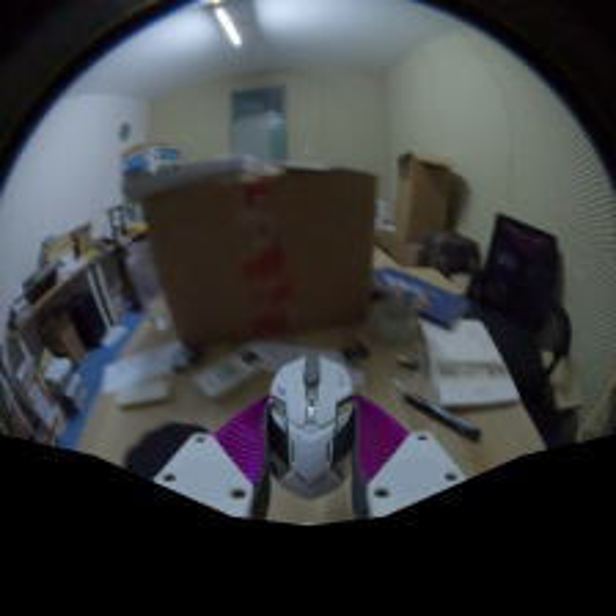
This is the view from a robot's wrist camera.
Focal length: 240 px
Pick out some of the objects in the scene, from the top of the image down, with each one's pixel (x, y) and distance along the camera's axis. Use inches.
1. large brown cardboard box: [424, 182], 64.3 in
2. large brown cardboard box: [237, 254], 15.3 in
3. large brown cardboard box: [405, 254], 79.0 in
4. clear glass jar: [397, 323], 17.4 in
5. white book: [466, 367], 14.0 in
6. white remote control: [229, 372], 15.1 in
7. white remote control: [149, 391], 13.3 in
8. black pen: [463, 427], 10.2 in
9. black cloth: [158, 446], 10.1 in

